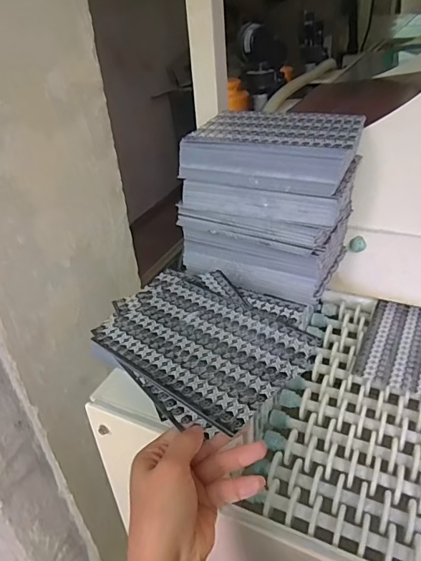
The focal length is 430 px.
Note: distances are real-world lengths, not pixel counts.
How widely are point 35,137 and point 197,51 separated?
0.912 feet

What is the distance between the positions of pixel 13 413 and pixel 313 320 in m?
0.51

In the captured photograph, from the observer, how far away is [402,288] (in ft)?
2.23

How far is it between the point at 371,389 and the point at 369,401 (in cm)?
1.9

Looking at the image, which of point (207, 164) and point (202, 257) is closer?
point (207, 164)

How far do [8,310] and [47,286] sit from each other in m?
0.08

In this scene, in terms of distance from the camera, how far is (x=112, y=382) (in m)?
0.47

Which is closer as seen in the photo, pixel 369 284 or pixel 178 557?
pixel 178 557

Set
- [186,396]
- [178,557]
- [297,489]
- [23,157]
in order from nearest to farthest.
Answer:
[178,557] < [186,396] < [297,489] < [23,157]

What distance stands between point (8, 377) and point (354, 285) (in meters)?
0.57

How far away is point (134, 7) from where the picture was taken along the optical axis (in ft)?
8.23

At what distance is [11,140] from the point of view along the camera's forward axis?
23.16 inches

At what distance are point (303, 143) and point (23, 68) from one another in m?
0.39

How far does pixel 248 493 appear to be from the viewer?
0.32m

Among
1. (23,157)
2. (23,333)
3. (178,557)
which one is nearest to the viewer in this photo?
(178,557)

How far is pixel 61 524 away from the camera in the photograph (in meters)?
0.88

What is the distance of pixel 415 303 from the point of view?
0.68 m

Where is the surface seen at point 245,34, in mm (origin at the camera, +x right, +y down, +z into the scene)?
(68, -482, 853)

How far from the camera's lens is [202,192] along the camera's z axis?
22.04 inches

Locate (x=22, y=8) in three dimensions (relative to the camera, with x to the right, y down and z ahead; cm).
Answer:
(-24.4, -35.2, 56.4)

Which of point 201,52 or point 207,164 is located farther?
point 201,52

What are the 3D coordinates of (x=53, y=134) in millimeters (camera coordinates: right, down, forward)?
(-237, -220, 657)

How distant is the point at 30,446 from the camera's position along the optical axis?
0.76 m
